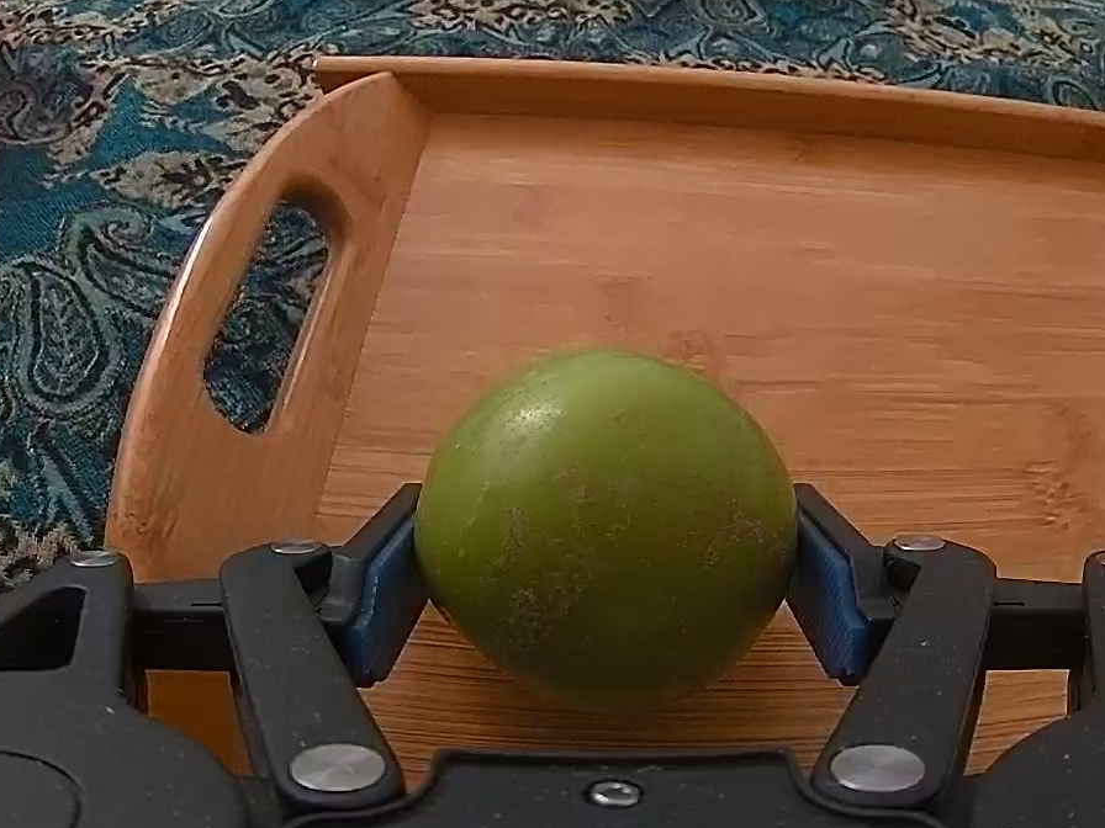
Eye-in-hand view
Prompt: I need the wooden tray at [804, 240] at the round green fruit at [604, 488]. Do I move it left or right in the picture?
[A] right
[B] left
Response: [B]

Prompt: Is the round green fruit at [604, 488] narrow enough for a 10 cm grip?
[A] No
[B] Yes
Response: [B]

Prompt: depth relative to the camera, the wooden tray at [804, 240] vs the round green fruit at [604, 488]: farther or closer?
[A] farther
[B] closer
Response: [A]

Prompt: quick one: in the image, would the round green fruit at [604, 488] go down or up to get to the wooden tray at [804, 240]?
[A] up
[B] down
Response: [A]

